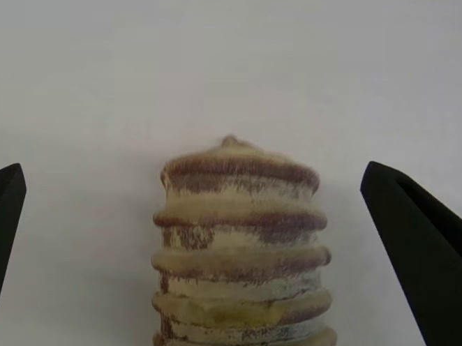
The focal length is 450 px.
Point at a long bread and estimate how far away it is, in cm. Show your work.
Pixel: (239, 287)
Edges: (158, 287), (320, 281)
Span in the image = sqrt((320 - 158)^2 + (287 - 281)^2) = 162 px
Actual span: about 5.8 cm
Depth = focal length * actual span / span in the image = 450 * 5.8 / 162 = 16.1 cm
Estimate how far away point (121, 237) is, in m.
0.204
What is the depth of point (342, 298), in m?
0.188
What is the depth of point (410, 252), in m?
0.100
